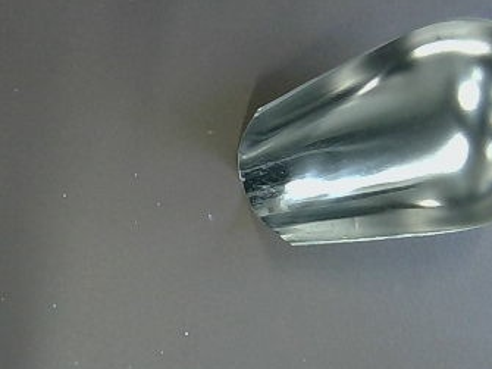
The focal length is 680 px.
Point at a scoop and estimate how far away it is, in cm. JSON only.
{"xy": [397, 134], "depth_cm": 32.6}
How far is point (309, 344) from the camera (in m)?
0.362
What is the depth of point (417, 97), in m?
0.322
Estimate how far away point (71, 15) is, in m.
0.335
